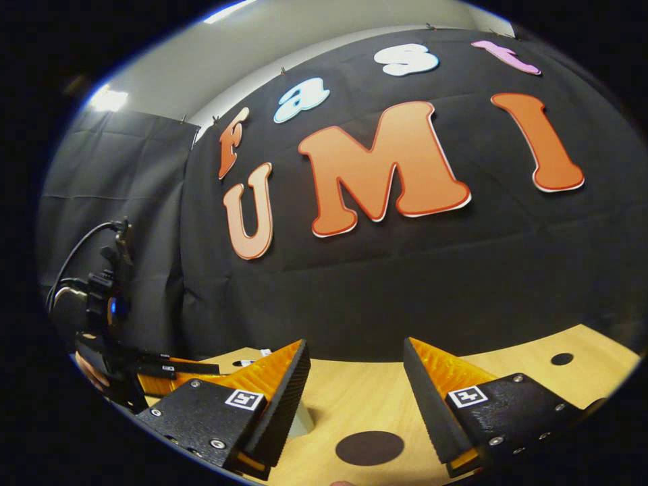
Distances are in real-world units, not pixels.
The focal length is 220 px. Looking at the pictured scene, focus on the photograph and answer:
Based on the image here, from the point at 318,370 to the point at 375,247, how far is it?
395 millimetres

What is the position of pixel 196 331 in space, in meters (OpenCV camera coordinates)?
(-0.608, 0.445, 0.801)

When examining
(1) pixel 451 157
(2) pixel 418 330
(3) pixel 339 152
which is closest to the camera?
(1) pixel 451 157

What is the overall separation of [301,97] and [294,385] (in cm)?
84.2

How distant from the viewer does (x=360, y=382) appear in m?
0.377

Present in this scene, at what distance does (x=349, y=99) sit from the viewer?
48.6 centimetres

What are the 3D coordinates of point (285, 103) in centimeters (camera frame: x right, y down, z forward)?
(-16.7, -58.7, 64.4)

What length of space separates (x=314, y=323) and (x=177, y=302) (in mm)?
708

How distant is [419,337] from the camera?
402mm

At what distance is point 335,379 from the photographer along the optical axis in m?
0.418

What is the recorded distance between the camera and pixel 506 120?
0.261 metres

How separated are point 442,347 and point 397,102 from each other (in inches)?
26.15

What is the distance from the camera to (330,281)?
52.3 centimetres

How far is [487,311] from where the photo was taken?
319 mm

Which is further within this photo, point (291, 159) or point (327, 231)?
point (291, 159)

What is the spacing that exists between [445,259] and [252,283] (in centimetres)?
60.2

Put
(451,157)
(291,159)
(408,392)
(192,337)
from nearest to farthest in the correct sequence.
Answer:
(408,392)
(451,157)
(291,159)
(192,337)

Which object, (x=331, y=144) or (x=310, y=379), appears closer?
(x=310, y=379)

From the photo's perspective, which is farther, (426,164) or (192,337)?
(192,337)

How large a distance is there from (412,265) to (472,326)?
0.202m

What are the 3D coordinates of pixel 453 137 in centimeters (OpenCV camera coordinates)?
(25.8, -25.5, 33.9)

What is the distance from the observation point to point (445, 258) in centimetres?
36.9

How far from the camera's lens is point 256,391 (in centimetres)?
7.5
